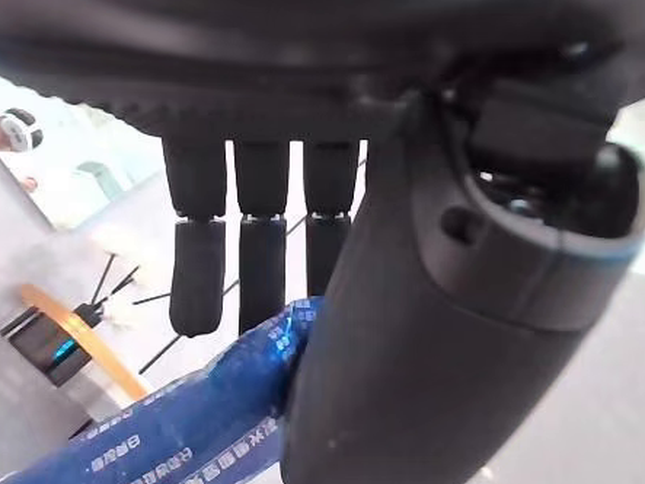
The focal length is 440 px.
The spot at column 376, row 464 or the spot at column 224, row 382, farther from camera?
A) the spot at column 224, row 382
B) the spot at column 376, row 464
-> A
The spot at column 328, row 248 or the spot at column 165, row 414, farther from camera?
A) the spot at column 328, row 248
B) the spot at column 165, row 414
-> A
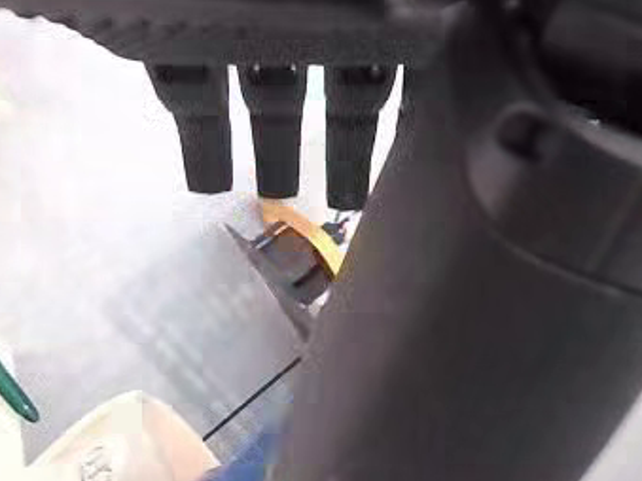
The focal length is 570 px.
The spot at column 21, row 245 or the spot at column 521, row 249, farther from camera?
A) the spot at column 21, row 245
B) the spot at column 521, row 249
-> A
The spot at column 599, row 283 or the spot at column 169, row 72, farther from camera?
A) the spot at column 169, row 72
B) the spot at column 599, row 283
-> A
